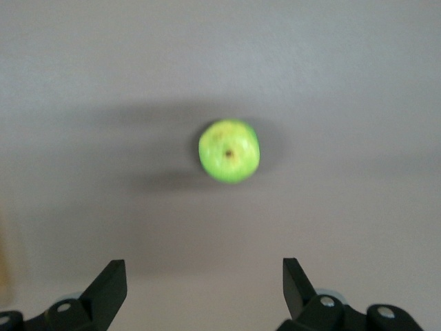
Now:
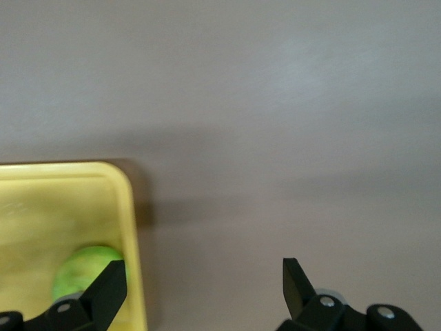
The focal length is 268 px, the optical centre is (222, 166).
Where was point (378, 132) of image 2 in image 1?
[171, 157]
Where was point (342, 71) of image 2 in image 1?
[134, 105]
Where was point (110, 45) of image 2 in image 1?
out of view
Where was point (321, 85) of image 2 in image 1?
[118, 116]
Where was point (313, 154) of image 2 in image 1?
[119, 172]
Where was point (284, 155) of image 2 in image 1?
[95, 171]
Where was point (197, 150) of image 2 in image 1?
[24, 164]
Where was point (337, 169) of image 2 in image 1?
[140, 185]
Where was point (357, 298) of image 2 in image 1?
[172, 289]
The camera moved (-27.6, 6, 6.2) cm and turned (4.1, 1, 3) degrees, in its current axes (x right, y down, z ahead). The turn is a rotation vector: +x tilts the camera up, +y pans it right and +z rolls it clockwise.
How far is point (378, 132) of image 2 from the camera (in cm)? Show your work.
Same point in image 1: (171, 157)
Lens distortion: small
Without the rotation = (171, 157) rotated by (-4.1, -1, -3) degrees = (166, 179)
Disparity in x = 166 − 378 = -212 px
Pixels from centre = 166 − 222 = -56 px
Depth = (focal length × move right − pixels from centre × move ahead) ÷ disparity = (268 × (-27.6) − (-56) × 6.2) ÷ (-212) = (-7396.8 − (-347.2)) ÷ (-212) = -7049.6 ÷ (-212) = 33.3 cm
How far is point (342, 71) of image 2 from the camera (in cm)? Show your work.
Same point in image 1: (134, 105)
Lens distortion: small
Without the rotation = (134, 105) rotated by (-4.1, -1, -3) degrees = (127, 129)
Disparity in x = 127 − 342 = -215 px
Pixels from centre = 127 − 222 = -95 px
Depth = (focal length × move right − pixels from centre × move ahead) ÷ disparity = (268 × (-27.6) − (-95) × 6.2) ÷ (-215) = (-7396.8 − (-589)) ÷ (-215) = -6807.8 ÷ (-215) = 31.7 cm
